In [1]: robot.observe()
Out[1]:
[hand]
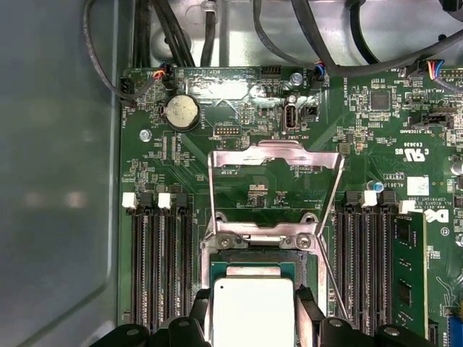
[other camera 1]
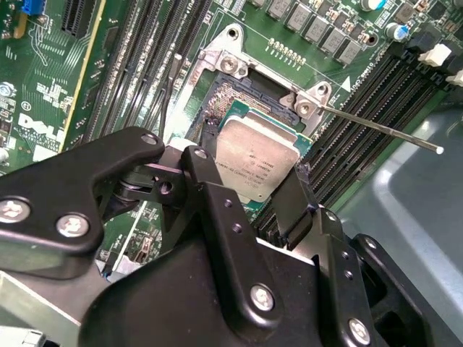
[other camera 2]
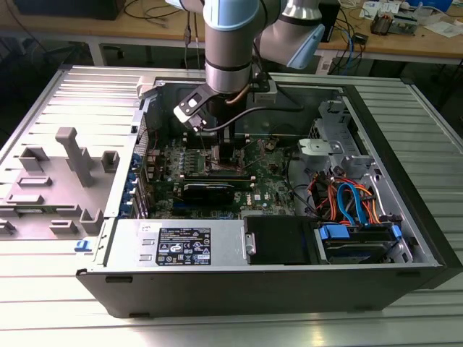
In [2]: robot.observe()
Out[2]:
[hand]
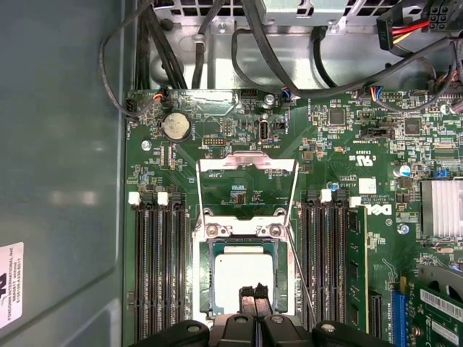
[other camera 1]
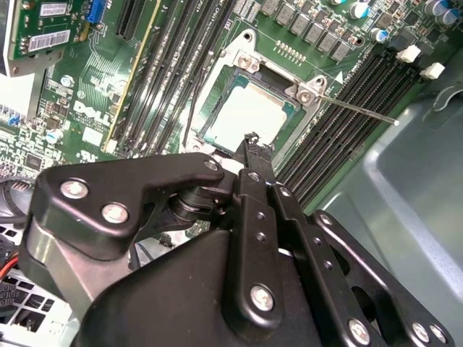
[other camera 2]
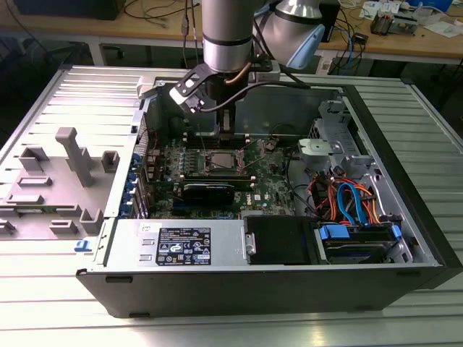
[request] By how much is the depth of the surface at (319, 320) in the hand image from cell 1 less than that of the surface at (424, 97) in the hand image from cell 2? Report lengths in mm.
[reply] 105mm
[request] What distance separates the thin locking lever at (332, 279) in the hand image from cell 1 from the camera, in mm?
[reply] 171mm
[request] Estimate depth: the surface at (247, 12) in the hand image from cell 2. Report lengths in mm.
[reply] 152mm
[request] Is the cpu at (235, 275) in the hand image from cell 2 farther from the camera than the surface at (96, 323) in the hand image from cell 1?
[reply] Yes
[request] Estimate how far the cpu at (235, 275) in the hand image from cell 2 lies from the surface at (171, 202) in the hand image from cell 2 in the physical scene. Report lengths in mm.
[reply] 70mm
